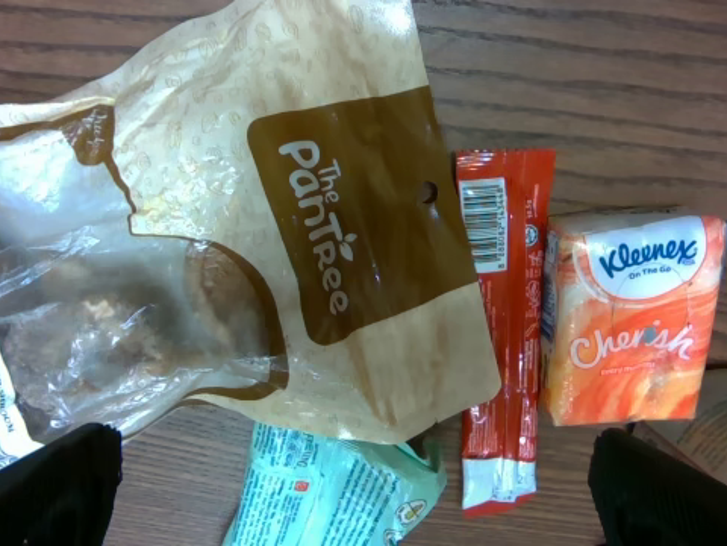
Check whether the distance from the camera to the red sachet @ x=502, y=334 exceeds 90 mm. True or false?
True
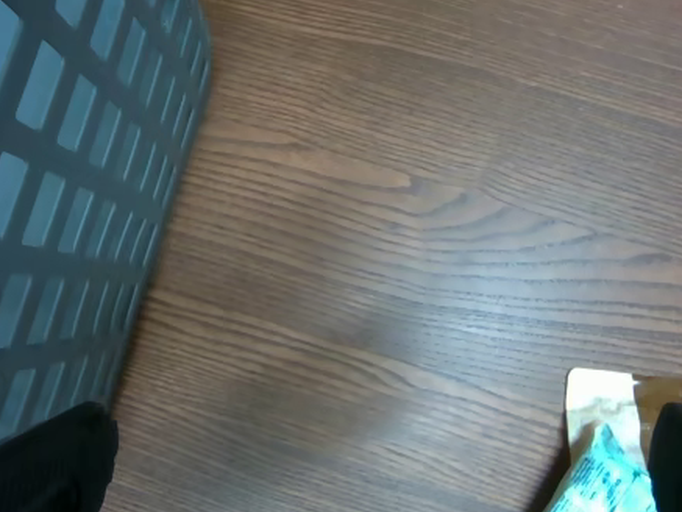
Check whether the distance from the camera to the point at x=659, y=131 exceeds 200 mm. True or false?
True
